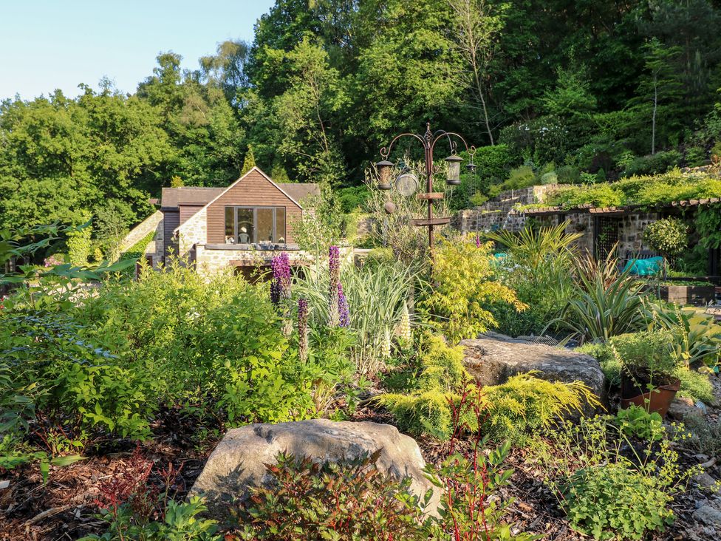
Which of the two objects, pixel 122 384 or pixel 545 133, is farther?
pixel 545 133

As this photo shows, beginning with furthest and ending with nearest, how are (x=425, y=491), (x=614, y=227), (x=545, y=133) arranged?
(x=545, y=133), (x=614, y=227), (x=425, y=491)

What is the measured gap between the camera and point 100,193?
36.6 metres

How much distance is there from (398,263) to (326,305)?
1.81 m

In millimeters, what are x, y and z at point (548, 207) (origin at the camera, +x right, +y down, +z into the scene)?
(6038, -2029, 17328)

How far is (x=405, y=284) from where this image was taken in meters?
5.60

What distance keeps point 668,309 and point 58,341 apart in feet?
18.2

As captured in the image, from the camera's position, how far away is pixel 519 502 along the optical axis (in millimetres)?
2883

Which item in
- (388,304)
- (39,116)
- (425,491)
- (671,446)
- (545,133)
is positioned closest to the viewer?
(425,491)

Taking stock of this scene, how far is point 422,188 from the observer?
547 inches

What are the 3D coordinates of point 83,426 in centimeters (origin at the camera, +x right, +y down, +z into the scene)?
(-150, 84, 292)

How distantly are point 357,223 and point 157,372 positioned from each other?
22.0 meters

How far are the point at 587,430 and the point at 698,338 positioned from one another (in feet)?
7.92

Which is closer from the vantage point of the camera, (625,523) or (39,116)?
(625,523)

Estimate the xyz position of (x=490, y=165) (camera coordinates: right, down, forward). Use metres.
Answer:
(6.00, -4.85, 24.84)

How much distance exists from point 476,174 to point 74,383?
23.6 metres

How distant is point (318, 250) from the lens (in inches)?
224

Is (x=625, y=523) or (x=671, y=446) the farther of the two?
(x=671, y=446)

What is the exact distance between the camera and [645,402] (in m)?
3.75

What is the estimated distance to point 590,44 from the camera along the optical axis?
25.4 m

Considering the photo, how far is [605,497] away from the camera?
8.94 ft

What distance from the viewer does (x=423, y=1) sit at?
2955 centimetres

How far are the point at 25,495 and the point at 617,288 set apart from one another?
557 cm
